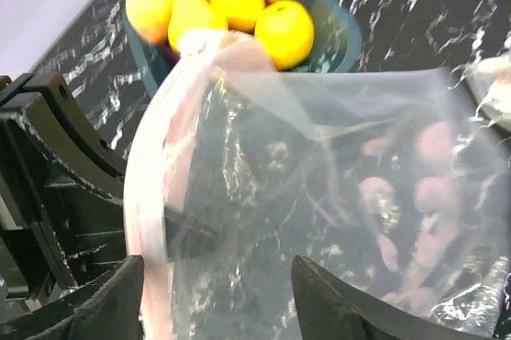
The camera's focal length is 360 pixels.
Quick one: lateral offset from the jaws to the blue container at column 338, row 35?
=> right: 15.1 cm
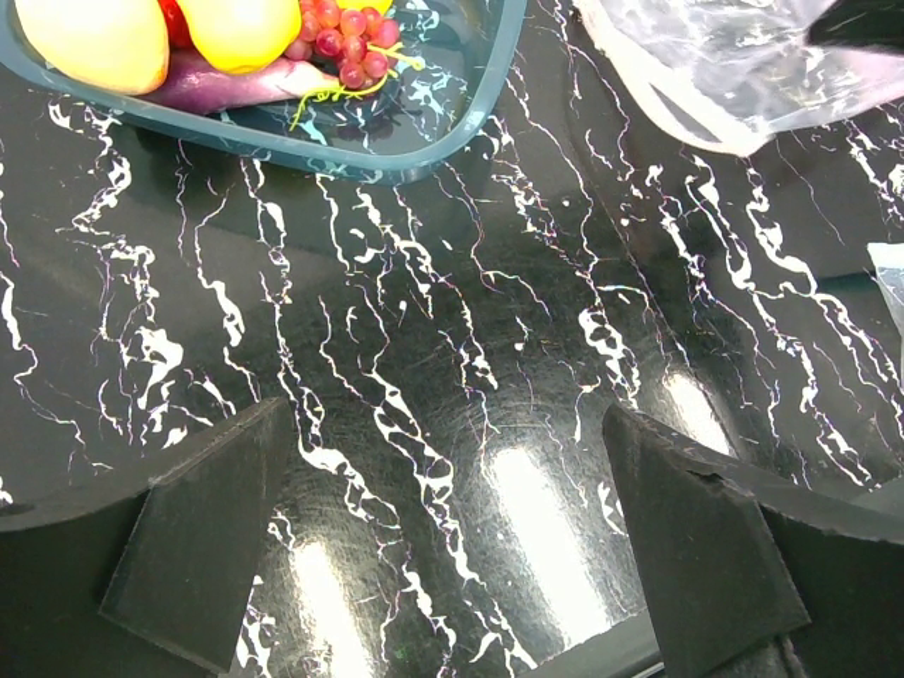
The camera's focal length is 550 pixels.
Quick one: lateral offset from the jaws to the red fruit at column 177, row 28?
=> left: 19.4 cm
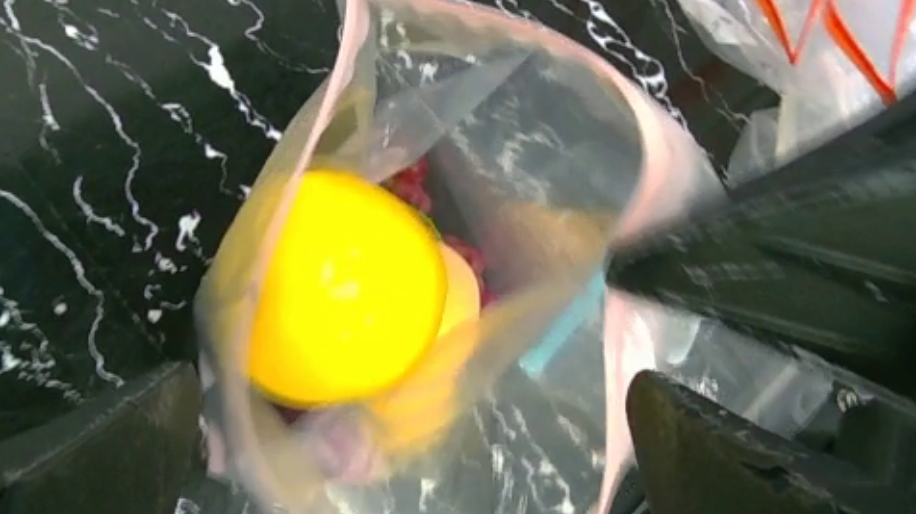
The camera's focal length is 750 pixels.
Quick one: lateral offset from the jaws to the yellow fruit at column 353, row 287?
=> left: 2.0 cm
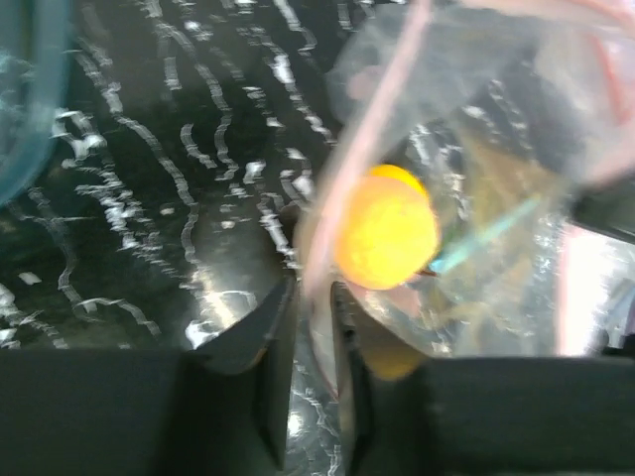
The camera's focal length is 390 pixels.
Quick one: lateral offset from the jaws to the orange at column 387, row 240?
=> right: 4.5 cm
